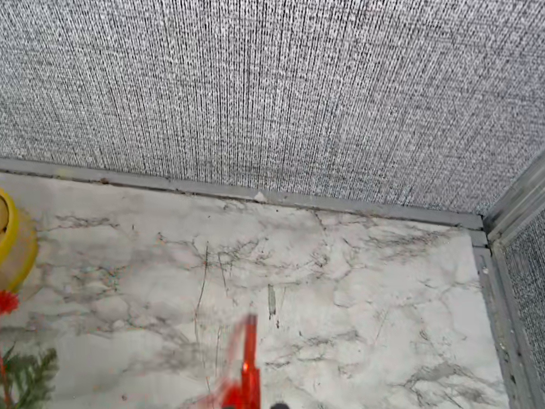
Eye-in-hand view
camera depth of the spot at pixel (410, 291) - 51.6 centimeters
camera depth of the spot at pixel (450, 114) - 47.2 centimeters
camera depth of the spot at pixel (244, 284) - 50.2 centimeters
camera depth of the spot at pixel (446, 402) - 43.6 centimeters
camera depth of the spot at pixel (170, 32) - 41.3 centimeters
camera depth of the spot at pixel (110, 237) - 52.6 centimeters
